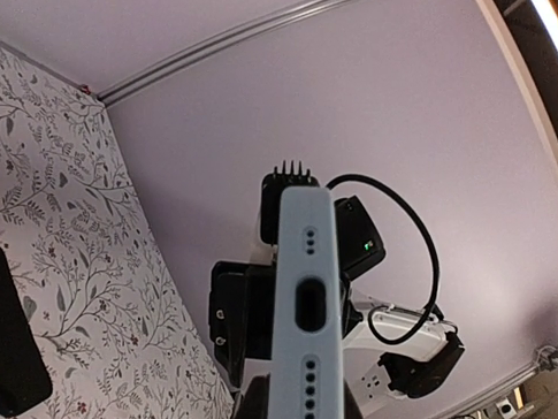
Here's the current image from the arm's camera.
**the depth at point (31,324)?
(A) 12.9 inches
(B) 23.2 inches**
(A) 12.9 inches

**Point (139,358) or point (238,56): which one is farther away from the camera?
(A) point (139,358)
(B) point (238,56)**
(B) point (238,56)

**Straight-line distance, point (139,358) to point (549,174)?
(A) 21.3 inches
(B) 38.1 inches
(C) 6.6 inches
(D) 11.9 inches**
(B) 38.1 inches

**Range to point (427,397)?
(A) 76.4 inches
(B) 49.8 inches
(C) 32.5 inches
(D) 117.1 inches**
(C) 32.5 inches

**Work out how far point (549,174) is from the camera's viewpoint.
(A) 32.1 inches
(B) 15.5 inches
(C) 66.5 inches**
(A) 32.1 inches

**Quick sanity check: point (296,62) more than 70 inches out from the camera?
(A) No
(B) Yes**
(A) No

